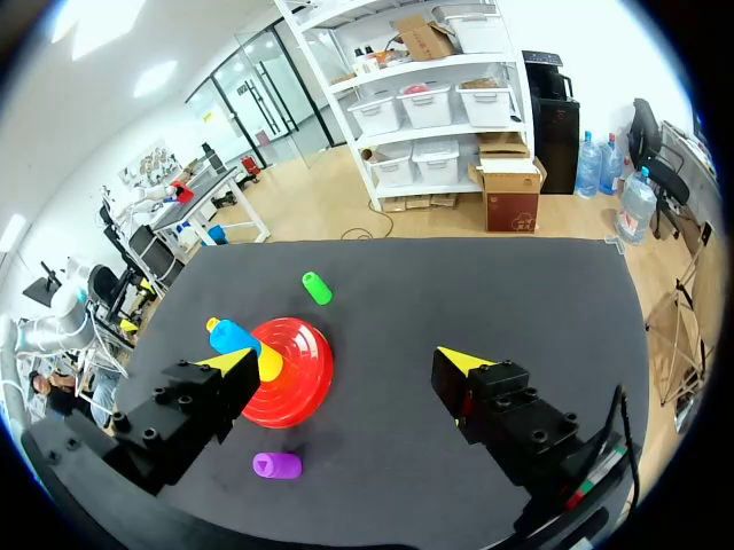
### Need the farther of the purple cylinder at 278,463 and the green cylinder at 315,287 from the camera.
green cylinder

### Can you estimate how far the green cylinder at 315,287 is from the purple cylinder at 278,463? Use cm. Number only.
25.4

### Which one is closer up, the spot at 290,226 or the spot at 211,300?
spot at 211,300

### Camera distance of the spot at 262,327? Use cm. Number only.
35.8

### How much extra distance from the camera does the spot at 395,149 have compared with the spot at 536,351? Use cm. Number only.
143.2

